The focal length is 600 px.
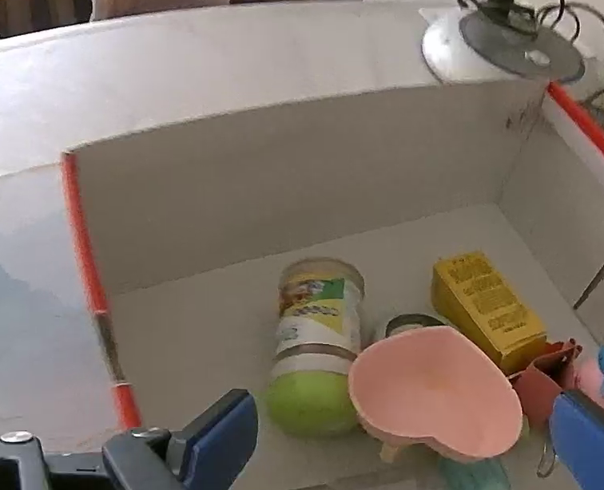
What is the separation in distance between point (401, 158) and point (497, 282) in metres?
0.09

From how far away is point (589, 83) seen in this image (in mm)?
488

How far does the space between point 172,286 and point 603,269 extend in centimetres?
24.4

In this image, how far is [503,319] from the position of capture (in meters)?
0.28

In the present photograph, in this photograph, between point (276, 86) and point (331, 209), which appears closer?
point (331, 209)

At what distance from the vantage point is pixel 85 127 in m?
0.41

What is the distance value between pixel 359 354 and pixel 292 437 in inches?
2.36

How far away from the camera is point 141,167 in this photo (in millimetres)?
262

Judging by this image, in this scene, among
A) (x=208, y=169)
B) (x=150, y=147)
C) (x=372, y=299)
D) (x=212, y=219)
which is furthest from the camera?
(x=372, y=299)

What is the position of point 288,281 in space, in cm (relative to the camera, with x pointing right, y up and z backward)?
(-0.7, -1.8, -29.5)

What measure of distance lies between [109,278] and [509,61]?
372 millimetres

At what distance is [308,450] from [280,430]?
1.7cm

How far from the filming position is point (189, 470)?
10.5cm

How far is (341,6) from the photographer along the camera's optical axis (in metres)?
0.56

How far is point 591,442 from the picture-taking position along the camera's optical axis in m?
0.11

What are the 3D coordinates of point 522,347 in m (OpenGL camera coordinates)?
(0.106, -0.050, -0.274)

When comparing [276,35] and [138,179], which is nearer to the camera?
[138,179]

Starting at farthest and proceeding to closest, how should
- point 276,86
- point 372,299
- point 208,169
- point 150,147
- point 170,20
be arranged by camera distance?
point 170,20 → point 276,86 → point 372,299 → point 208,169 → point 150,147

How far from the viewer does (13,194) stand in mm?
360

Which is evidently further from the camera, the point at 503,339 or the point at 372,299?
the point at 372,299

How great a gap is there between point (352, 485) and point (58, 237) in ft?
0.73

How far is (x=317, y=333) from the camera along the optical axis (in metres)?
0.27

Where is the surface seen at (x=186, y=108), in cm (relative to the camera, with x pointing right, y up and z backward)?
(-8.7, 9.9, -43.1)
